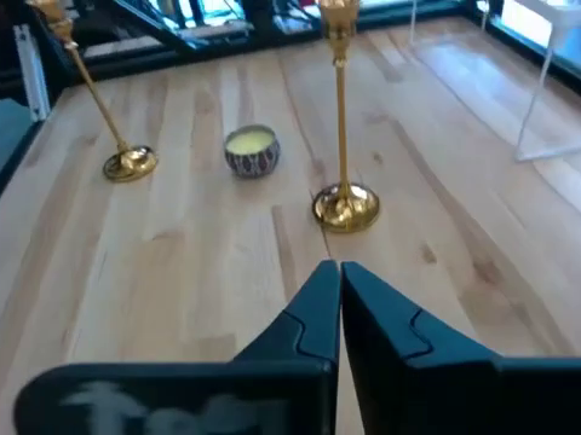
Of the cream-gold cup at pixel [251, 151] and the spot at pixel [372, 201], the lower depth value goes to the spot at pixel [372, 201].
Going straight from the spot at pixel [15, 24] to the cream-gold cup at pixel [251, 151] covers 48.4 cm.
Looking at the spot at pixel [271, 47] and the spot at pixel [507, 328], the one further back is the spot at pixel [271, 47].
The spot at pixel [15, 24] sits 62.3 cm from the camera.
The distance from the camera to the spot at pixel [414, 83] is 54.7 cm.
